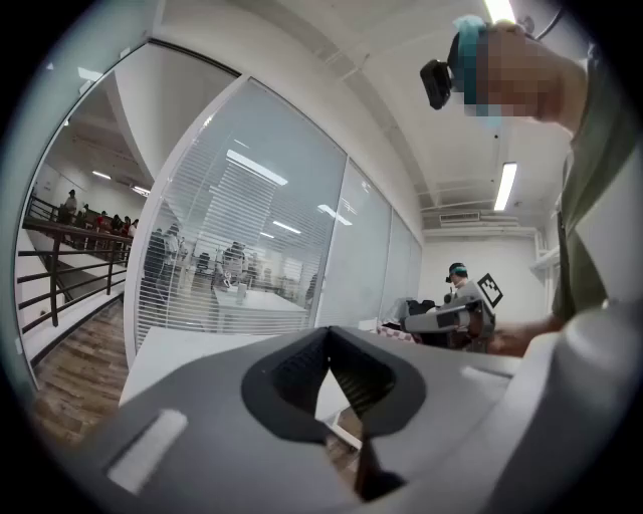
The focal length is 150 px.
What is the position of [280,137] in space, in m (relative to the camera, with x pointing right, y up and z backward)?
(-0.279, 0.813, -0.853)

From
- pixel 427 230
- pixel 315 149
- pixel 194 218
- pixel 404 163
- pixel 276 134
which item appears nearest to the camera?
pixel 194 218

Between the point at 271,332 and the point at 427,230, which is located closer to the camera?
the point at 271,332

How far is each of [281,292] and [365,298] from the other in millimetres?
962

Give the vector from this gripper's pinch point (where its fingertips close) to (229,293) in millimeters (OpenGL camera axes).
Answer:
(-483, -140, -588)

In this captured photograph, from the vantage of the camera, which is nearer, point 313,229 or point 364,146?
point 313,229

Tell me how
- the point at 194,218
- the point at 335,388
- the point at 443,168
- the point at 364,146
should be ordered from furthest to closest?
the point at 443,168 > the point at 364,146 > the point at 194,218 > the point at 335,388

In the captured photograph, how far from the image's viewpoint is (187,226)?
1.834 ft

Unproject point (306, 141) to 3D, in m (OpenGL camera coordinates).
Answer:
(-0.116, 0.899, -1.007)

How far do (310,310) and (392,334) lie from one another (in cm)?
91.8

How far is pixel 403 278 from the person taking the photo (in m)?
2.35

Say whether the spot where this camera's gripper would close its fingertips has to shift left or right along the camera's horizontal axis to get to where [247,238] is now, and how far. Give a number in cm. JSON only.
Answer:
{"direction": "left", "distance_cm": 41.0}

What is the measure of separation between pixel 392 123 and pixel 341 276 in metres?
2.55

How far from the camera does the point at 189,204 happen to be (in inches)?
21.84

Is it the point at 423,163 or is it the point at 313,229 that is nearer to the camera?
the point at 313,229

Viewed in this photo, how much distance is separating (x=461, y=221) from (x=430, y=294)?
1.87 meters

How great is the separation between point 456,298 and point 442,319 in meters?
0.08

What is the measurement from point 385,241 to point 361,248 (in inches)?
23.14

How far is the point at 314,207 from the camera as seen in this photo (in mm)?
1074

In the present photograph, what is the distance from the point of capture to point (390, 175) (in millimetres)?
2023

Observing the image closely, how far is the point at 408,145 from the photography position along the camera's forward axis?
76.31 inches

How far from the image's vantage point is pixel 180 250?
54.1 centimetres

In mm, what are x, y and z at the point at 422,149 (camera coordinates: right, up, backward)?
(1661, 1776, -1912)

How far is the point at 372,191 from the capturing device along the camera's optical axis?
1.65 m

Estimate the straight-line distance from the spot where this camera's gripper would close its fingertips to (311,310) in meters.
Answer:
1.00

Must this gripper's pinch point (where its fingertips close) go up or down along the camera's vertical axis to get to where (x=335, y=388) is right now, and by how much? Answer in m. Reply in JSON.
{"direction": "down", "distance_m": 0.433}

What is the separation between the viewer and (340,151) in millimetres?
1268
